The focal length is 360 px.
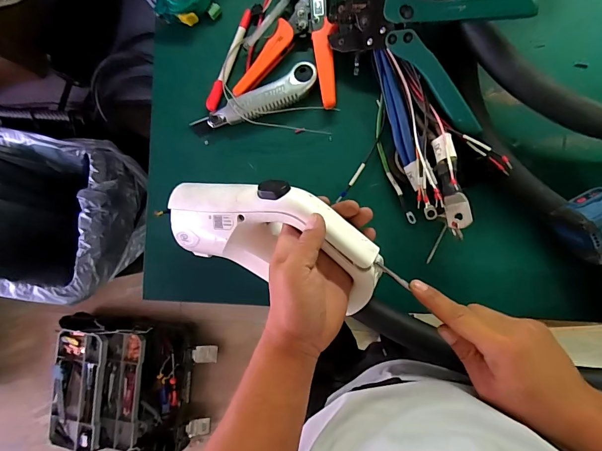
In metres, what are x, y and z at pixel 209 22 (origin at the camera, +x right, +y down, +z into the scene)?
(-0.124, -0.276, 0.490)

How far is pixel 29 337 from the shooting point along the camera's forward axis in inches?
57.27

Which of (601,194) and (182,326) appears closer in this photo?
(601,194)

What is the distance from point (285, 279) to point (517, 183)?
0.283 metres

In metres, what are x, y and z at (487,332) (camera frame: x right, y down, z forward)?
(0.145, 0.083, 0.282)

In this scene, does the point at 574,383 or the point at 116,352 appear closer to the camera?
the point at 574,383

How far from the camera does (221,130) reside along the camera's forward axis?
47.5 cm

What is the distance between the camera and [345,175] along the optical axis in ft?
1.454

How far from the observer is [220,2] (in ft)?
1.588

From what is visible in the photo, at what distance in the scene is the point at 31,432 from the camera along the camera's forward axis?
1424mm

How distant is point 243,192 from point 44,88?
4.677 ft

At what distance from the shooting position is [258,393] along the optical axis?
28.5 centimetres

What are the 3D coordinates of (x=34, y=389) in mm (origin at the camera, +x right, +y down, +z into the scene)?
(-1079, 661, 1461)

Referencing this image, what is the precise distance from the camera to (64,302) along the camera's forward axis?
846 mm

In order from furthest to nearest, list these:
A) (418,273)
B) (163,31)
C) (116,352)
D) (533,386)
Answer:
(116,352) > (163,31) > (418,273) > (533,386)

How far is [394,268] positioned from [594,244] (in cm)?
19.1

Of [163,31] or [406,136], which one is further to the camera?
[163,31]

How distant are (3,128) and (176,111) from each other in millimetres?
692

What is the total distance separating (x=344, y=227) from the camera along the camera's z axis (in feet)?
1.090

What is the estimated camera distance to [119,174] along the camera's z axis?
2.834 feet

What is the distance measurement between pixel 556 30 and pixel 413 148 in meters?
0.223

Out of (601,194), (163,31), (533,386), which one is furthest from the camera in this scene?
(163,31)

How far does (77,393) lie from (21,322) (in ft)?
1.550
